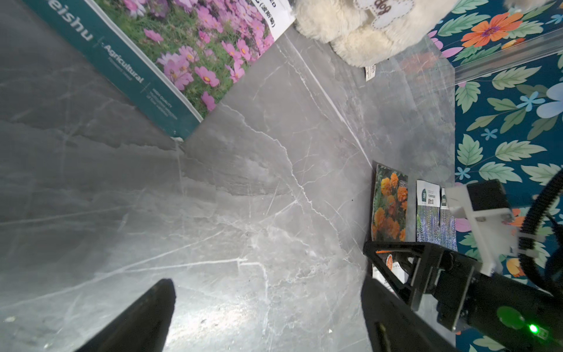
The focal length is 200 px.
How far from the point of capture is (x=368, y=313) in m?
0.086

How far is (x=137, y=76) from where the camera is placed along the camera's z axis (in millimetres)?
128

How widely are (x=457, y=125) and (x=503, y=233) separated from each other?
1.617ft

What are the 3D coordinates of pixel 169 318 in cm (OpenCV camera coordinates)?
(-4.6, 5.9, 8.8)

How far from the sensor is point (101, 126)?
0.120 m

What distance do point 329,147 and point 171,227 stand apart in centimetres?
18.2

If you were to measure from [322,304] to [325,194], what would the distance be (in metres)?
0.115

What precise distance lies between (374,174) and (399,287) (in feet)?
0.464

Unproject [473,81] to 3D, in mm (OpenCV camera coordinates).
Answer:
(538, -239, 524)

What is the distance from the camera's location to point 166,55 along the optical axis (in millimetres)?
135

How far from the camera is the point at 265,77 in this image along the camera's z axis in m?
0.189

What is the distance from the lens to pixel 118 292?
4.74 inches

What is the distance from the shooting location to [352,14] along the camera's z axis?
19.0 cm

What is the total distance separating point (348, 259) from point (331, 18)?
255 millimetres

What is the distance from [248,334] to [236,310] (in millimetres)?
25

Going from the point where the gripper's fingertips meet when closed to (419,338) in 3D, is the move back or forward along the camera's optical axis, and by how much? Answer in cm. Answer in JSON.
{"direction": "back", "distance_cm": 3.0}

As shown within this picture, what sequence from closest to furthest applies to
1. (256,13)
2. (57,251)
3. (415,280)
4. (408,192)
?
(57,251) → (256,13) → (415,280) → (408,192)

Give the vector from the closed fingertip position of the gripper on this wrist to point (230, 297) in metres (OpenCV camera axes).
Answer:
(-0.035, 0.042, 0.066)

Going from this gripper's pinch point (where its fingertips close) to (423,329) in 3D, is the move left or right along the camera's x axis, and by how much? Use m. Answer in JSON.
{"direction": "right", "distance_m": 0.051}

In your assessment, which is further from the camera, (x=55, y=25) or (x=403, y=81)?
(x=403, y=81)

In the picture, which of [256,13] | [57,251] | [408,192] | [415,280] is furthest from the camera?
[408,192]

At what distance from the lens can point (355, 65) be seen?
26.0cm

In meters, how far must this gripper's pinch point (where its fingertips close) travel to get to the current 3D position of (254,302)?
0.097

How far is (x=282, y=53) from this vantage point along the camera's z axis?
20.1 cm

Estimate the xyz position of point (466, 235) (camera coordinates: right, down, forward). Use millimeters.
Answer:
(510, 142, 515)

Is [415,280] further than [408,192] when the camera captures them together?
No

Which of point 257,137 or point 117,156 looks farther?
point 257,137
